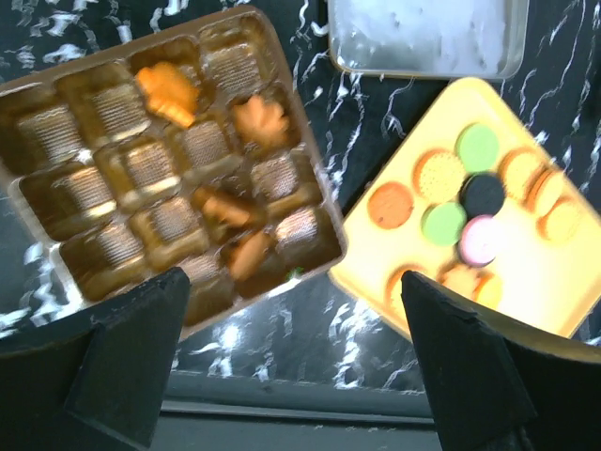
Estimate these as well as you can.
Measure the straight-line distance from the spot at (x=202, y=339) to the spot at (x=508, y=326). Measure in cm.
Answer:
27.2 cm
Say how far the spot at (x=319, y=127) is from the spot at (x=463, y=208). Measure in cm.
Answer:
15.7 cm
If I'm looking through this camera, how far away is the spot at (x=463, y=208)? Measure in cm.
Answer:
34.3 cm
Depth estimate for the spot at (x=508, y=326), please. Measure in cm.
Answer:
8.7 cm
